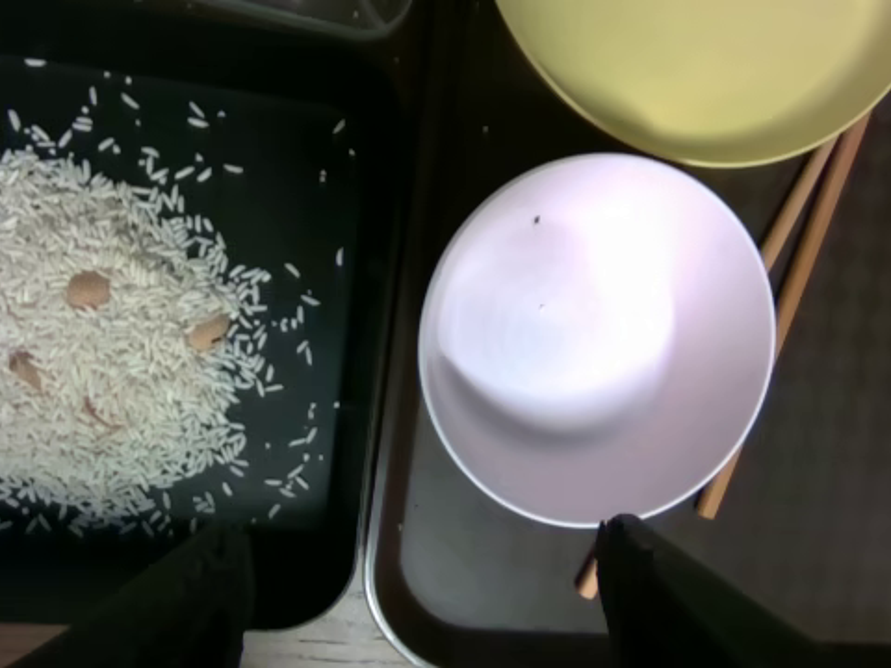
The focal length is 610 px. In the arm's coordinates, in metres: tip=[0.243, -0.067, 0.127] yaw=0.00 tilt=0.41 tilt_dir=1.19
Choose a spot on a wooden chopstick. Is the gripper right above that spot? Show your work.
Wooden chopstick: pixel (838, 173)
Going straight down, the gripper lands at: (363, 404)
Offset right in the image ~ 0.194 m
Offset up in the image ~ 0.089 m
Image right, in the arm's axes = (cos(yaw), sin(yaw)) = (cos(0.00), sin(0.00)) = (1.000, 0.000)
Image up, in the arm's axes = (-sin(yaw), cos(yaw)) = (0.000, 1.000)
Move = offset right * image right + offset up * image up = 0.194 * (1.000, 0.000) + 0.089 * (0.000, 1.000) = (0.194, 0.089) m
Goal = tip + move = (0.243, -0.067) + (0.194, 0.089) = (0.437, 0.022) m
Distance to move = sqrt(0.194**2 + 0.089**2) = 0.213 m
Lined up (within 0.02 m)? 0.213 >= 0.02, so no
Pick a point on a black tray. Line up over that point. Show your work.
Black tray: pixel (858, 531)
Going straight down, the gripper lands at: (363, 404)
Offset right in the image ~ 0.221 m
Offset up in the image ~ -0.065 m
Image right, in the arm's axes = (cos(yaw), sin(yaw)) = (cos(0.00), sin(0.00)) = (1.000, 0.000)
Image up, in the arm's axes = (-sin(yaw), cos(yaw)) = (0.000, 1.000)
Move = offset right * image right + offset up * image up = 0.221 * (1.000, 0.000) + (-0.065) * (0.000, 1.000) = (0.221, -0.065) m
Goal = tip + move = (0.243, -0.067) + (0.221, -0.065) = (0.464, -0.132) m
Distance to move = sqrt(0.221**2 + (-0.065)**2) = 0.230 m
Lined up to begin with (within 0.02 m)? 0.230 >= 0.02, so no
